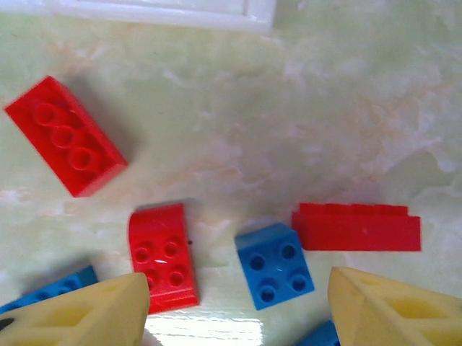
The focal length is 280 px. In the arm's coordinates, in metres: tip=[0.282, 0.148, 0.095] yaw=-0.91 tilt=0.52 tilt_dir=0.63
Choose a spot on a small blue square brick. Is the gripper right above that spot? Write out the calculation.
Small blue square brick: pixel (274, 264)
Where the gripper would land: (236, 253)
Gap right in the picture ≈ 0.019 m
Gap up in the picture ≈ -0.006 m
Picture right, in the arm's axes = (cos(yaw), sin(yaw)) = (cos(-0.91), sin(-0.91)) = (0.614, -0.790)
Picture up, in the arm's axes = (-sin(yaw), cos(yaw)) = (0.790, 0.614)
Move = gap right · picture right + gap up · picture up = 0.019 · (0.614, -0.790) + (-0.006) · (0.790, 0.614) = (0.007, -0.019) m
New position = tip + move = (0.282, 0.148) + (0.007, -0.019) = (0.289, 0.129) m
Length of the move = √(0.007² + (-0.019)²) = 0.02025 m
Lined up (within 0.02 m)? 0.02025 ≥ 0.02, so no
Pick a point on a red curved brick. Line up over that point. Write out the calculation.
Red curved brick: pixel (162, 256)
Where the gripper would land: (236, 253)
Gap right in the picture ≈ -0.042 m
Gap up in the picture ≈ -0.003 m
Picture right, in the arm's axes = (cos(yaw), sin(yaw)) = (cos(-0.91), sin(-0.91)) = (0.614, -0.790)
Picture up, in the arm's axes = (-sin(yaw), cos(yaw)) = (0.790, 0.614)
Move = gap right · picture right + gap up · picture up = -0.042 · (0.614, -0.790) + (-0.003) · (0.790, 0.614) = (-0.028, 0.031) m
New position = tip + move = (0.282, 0.148) + (-0.028, 0.031) = (0.254, 0.179) m
Length of the move = √((-0.028)² + 0.031²) = 0.042 m
Lined up before moving (within 0.02 m)? 0.042 ≥ 0.02, so no
